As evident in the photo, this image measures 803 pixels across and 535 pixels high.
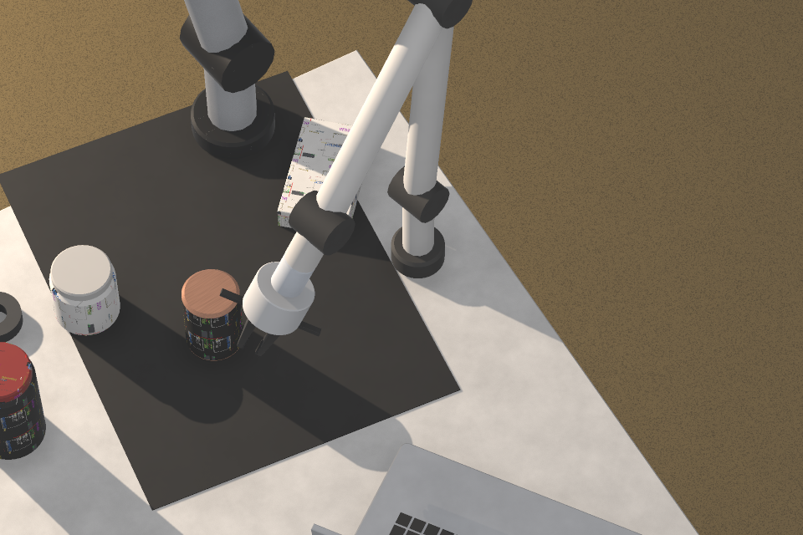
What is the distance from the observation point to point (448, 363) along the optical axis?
3846 millimetres

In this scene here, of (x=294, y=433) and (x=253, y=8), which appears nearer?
(x=294, y=433)

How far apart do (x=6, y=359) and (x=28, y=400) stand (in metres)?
0.058

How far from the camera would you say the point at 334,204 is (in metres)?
3.519

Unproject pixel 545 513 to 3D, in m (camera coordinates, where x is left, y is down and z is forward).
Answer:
(-0.179, 0.306, 3.712)

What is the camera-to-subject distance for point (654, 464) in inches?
180.61

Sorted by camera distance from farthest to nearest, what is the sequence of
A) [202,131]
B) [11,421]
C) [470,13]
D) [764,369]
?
[470,13] > [764,369] > [202,131] > [11,421]

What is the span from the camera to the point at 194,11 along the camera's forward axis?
3.773 meters

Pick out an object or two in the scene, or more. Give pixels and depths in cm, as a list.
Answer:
- jar [84,290]: 379.1 cm

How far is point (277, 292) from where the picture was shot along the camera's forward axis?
11.842 feet

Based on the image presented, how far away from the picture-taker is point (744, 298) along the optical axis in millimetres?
4755

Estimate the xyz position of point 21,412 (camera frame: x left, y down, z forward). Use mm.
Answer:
(468, 179, 3680)

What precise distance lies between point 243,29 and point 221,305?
0.365 meters

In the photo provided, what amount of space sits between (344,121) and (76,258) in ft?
1.490

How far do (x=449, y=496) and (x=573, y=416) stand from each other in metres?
0.201

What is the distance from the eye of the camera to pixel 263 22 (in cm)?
506.0

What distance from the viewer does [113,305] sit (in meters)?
3.843

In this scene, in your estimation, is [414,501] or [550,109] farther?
[550,109]
